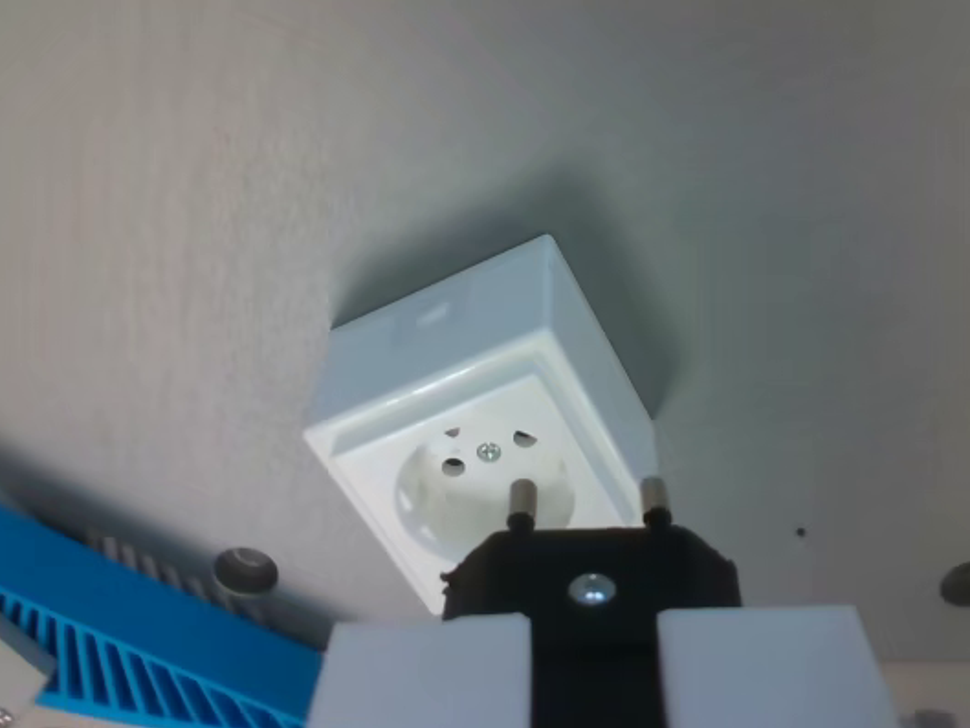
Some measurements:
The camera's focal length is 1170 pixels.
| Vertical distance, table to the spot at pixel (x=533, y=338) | 4.2 cm |
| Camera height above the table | 25.0 cm |
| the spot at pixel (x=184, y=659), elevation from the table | 2.9 cm |
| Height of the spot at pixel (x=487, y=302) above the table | 2.1 cm |
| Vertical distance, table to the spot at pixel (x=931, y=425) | 0.0 cm |
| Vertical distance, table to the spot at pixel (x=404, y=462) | 4.7 cm |
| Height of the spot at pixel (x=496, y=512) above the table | 3.2 cm |
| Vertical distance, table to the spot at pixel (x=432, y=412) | 4.7 cm |
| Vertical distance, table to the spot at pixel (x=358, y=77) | 0.0 cm |
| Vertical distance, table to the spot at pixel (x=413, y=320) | 1.5 cm |
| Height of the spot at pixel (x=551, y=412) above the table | 4.6 cm |
